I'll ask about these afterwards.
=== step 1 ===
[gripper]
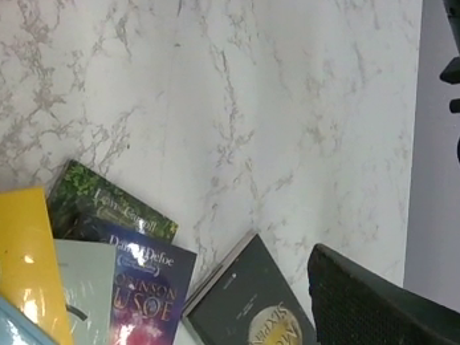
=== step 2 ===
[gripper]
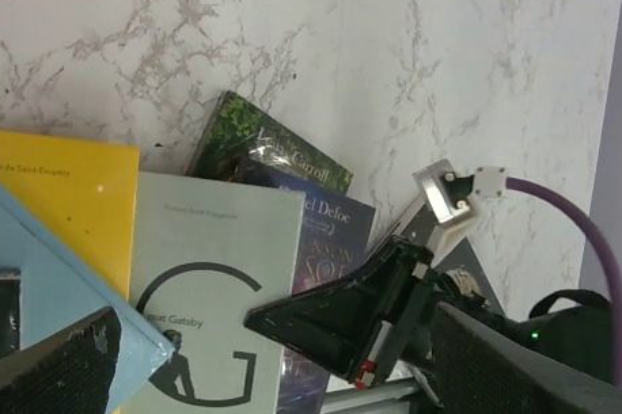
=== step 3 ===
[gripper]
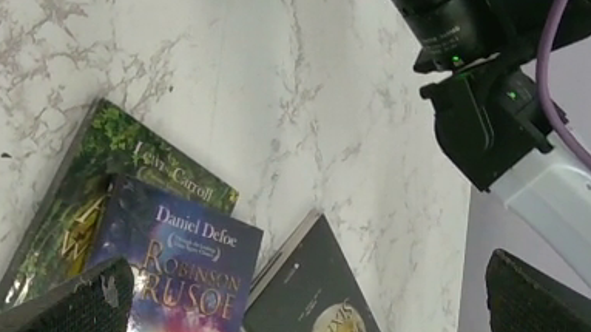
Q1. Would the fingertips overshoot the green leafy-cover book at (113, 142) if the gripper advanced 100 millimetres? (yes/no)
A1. no

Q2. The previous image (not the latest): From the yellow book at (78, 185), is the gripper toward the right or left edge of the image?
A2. right

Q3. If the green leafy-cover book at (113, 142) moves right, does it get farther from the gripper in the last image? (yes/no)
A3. no

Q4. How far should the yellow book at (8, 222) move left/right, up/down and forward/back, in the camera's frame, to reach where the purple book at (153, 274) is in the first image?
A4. right by 126 millimetres, down by 61 millimetres, forward by 98 millimetres

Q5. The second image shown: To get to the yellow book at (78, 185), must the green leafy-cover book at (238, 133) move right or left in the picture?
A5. left

